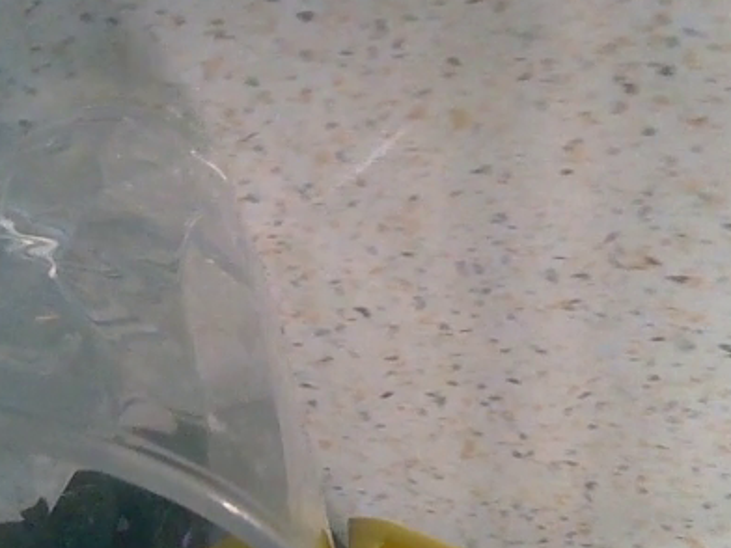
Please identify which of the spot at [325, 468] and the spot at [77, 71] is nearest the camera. The spot at [77, 71].
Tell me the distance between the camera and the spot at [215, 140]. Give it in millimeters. 188 millimeters.
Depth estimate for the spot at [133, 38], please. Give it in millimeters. 179 millimeters.
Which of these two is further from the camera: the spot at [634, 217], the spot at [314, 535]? The spot at [634, 217].
